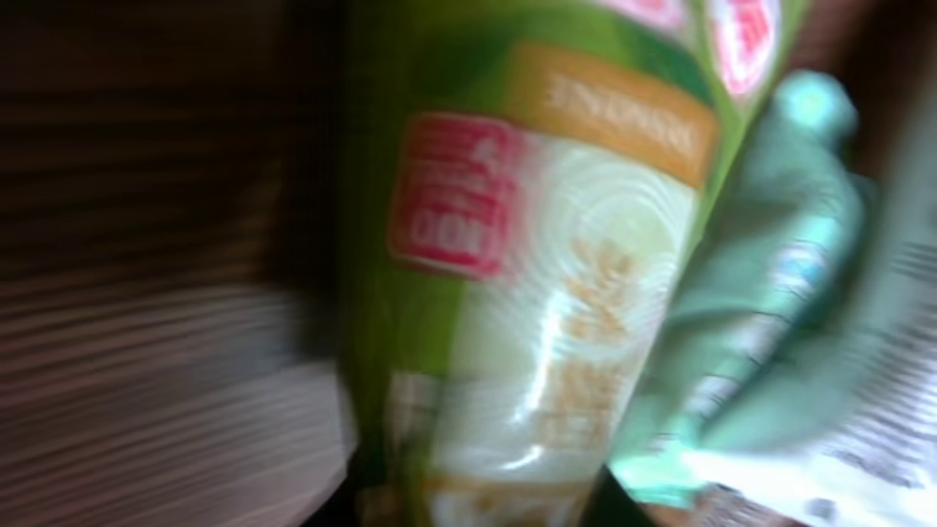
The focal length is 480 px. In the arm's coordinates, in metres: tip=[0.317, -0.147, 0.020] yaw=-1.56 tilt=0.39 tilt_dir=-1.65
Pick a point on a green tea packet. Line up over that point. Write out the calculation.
Green tea packet: at (551, 114)
Going straight down, the gripper lands at: (421, 345)
Error right in the picture ≈ 0.006 m
Error up in the picture ≈ 0.064 m
Picture right, in the arm's axes = (cos(yaw), sin(yaw)) = (cos(-1.56), sin(-1.56)) = (0.011, -1.000)
Picture up, in the arm's axes = (-sin(yaw), cos(yaw)) = (1.000, 0.011)
Move = error right × picture right + error up × picture up = 0.006 × (0.011, -1.000) + 0.064 × (1.000, 0.011) = (0.064, -0.005) m
New position = tip + move = (0.317, -0.147) + (0.064, -0.005) = (0.381, -0.152) m
Distance to move = √(0.064² + (-0.005)²) = 0.064 m
Already lined up (within 0.02 m)? 0.064 ≥ 0.02, so no
